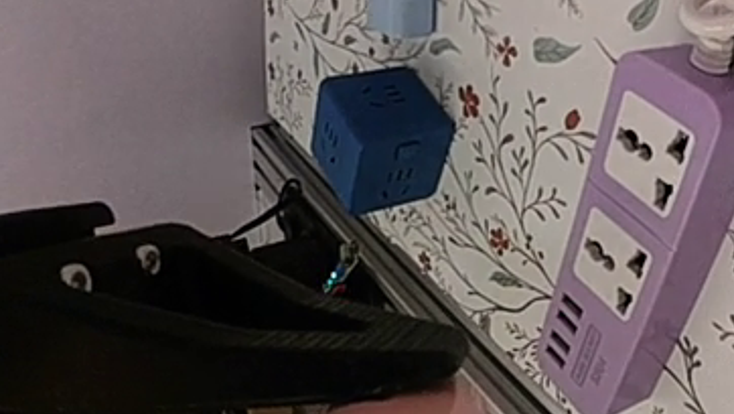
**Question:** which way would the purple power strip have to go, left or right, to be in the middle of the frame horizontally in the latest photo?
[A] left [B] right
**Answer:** [A] left

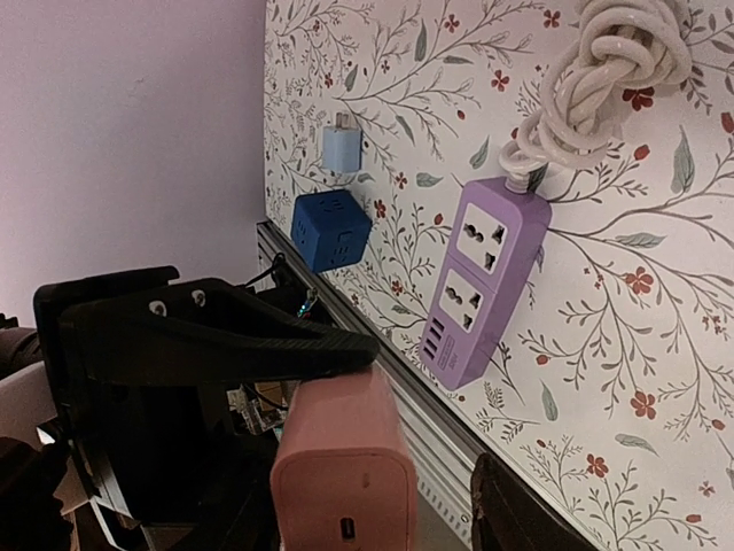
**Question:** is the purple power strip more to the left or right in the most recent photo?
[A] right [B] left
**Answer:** [A] right

